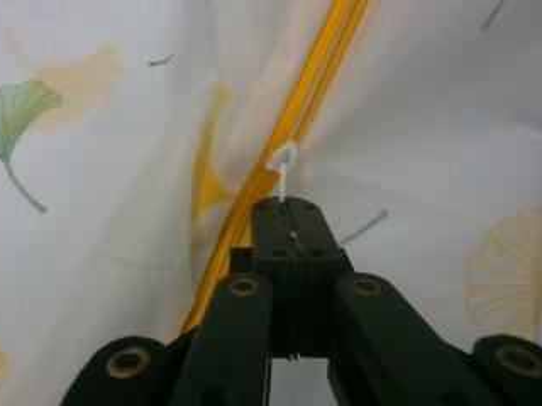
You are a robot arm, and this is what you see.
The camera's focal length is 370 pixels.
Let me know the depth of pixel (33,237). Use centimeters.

Around 12.1 centimeters.

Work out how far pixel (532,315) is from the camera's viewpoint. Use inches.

It's about 4.9 inches away.

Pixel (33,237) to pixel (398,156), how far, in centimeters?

Roughly 12.7 centimeters.

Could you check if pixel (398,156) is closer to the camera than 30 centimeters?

Yes.

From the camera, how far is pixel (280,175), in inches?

It's 4.4 inches away.

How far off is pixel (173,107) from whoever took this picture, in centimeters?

It's about 14.3 centimeters away.

